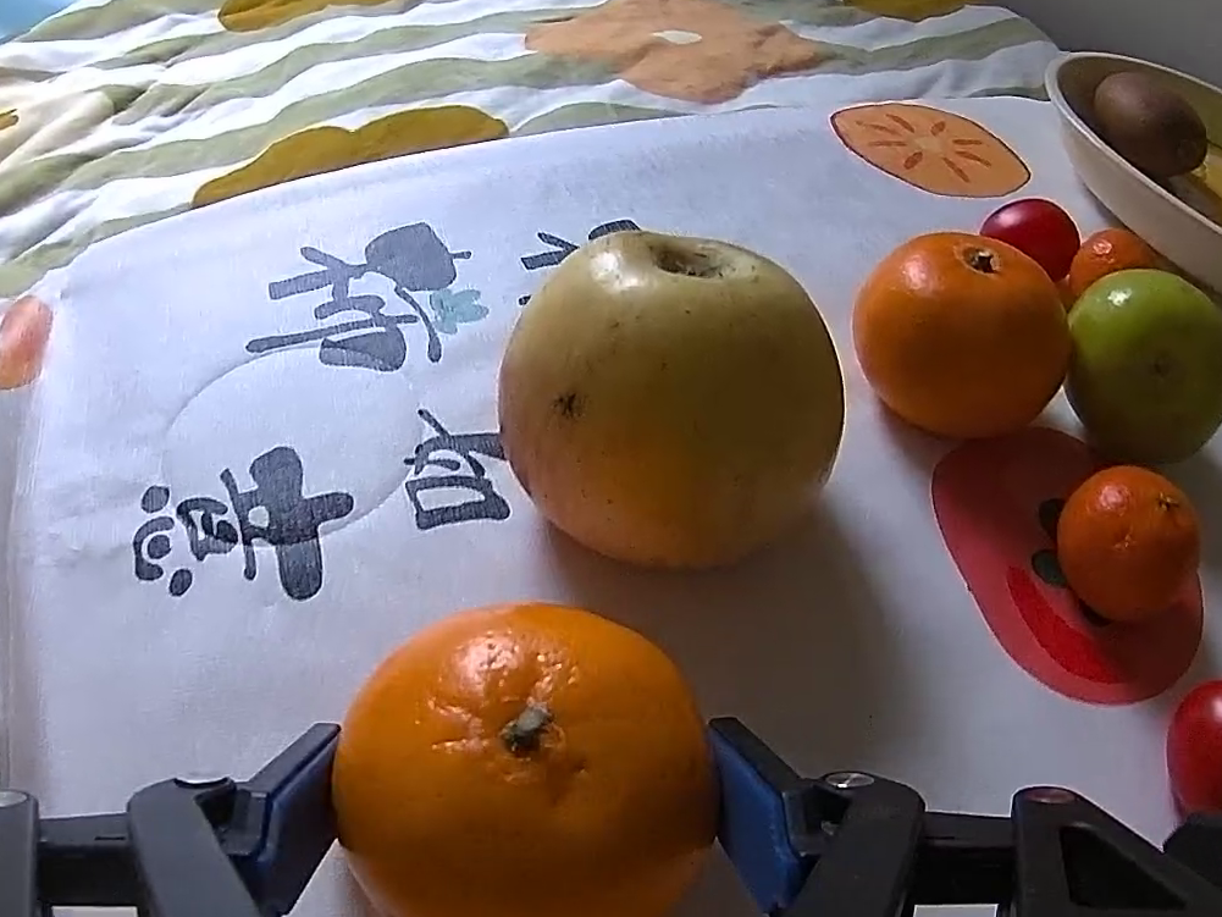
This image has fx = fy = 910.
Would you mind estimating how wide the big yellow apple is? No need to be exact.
0.07 m.
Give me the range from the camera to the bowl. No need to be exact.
0.25 m.
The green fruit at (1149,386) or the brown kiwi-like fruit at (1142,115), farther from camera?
The brown kiwi-like fruit.
